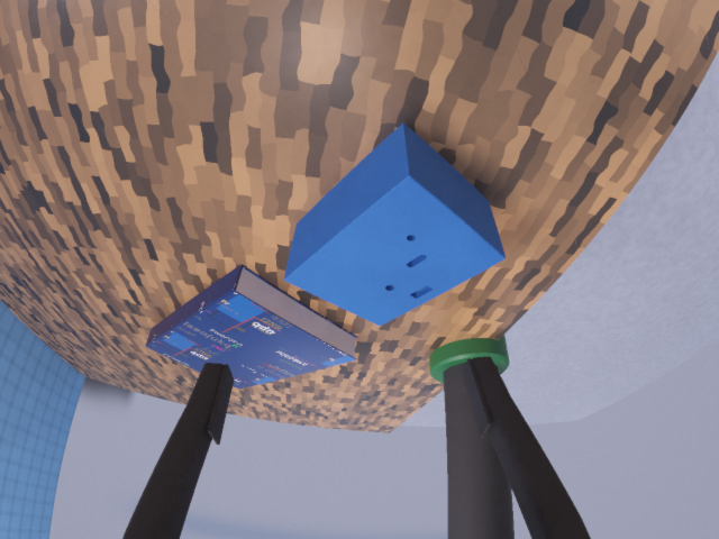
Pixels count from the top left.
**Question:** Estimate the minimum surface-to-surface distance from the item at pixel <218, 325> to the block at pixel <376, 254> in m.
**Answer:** 0.066 meters

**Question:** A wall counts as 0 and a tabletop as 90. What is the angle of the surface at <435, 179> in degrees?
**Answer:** 0°

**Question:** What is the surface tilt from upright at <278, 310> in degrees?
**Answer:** 2°

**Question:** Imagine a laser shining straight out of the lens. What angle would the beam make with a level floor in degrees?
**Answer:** 38°

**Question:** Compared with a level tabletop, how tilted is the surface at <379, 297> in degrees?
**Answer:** 0°

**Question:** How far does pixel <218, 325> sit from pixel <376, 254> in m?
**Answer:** 0.184 meters

